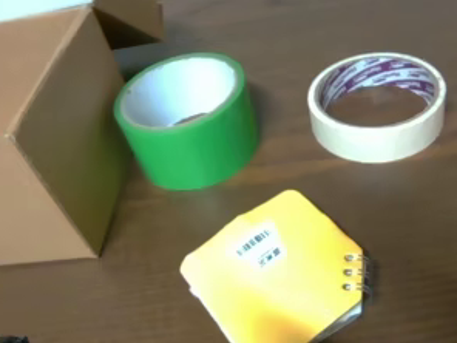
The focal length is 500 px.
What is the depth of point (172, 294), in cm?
27.9
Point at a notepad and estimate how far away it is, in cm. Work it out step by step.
Location: (277, 274)
Edges: (216, 323), (345, 234)
Apparent span = √((345 - 216)² + (323 - 234)²) = 157 px
True span ≈ 8.0 cm
Depth = focal length × true span / apparent span = 500 × 8.0 / 157 = 25.5 cm
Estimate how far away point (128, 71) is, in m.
0.460
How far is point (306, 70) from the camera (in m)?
0.409
